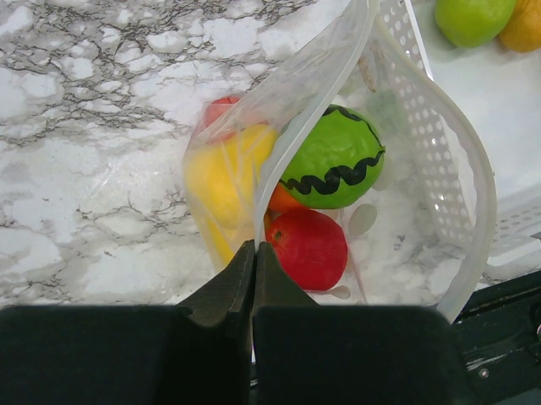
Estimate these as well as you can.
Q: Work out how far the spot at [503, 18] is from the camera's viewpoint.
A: about 0.322 m
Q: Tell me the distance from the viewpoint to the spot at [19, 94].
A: about 0.330 m
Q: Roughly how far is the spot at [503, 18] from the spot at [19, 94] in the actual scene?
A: about 0.487 m
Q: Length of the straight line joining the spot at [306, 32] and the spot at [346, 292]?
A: about 0.298 m
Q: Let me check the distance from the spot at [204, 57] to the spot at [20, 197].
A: about 0.239 m
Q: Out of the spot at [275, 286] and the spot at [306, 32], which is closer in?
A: the spot at [275, 286]
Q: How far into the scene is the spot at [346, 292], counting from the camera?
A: about 0.390 m
